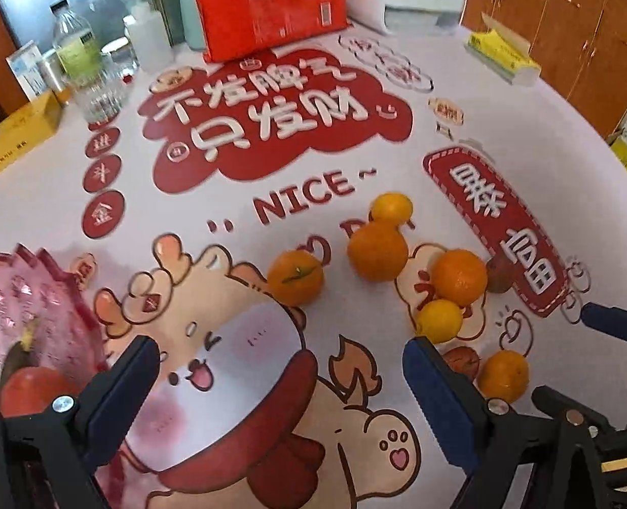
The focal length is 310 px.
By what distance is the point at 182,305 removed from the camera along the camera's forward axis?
0.225m

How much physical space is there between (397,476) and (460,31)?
85.9 cm

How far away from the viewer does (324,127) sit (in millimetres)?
330

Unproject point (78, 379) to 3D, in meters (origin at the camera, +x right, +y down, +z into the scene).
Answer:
(-0.173, 0.096, 0.171)

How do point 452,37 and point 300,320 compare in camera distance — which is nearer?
point 300,320

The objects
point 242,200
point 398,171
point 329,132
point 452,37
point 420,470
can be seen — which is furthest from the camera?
point 452,37

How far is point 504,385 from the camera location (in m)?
0.175

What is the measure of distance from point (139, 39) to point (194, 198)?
34.7 cm

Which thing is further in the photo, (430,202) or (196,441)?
(430,202)

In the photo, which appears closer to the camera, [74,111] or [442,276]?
[442,276]

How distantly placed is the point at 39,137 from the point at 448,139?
1.960 feet

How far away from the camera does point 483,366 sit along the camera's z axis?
0.209m

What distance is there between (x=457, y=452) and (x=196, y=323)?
19.9 centimetres

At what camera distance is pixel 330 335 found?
8.67 inches

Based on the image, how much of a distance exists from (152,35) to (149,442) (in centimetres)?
54.5

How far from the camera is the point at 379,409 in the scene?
0.639ft

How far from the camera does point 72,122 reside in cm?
35.4

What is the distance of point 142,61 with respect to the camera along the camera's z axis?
39.3 cm

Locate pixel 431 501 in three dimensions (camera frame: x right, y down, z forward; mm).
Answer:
(91, 175, 159)

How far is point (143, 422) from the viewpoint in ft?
0.586

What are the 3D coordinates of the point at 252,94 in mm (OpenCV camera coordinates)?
(-75, -209, 364)

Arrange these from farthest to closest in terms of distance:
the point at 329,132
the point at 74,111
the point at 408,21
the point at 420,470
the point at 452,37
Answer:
the point at 452,37 > the point at 408,21 > the point at 74,111 > the point at 329,132 > the point at 420,470

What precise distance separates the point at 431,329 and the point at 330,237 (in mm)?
112
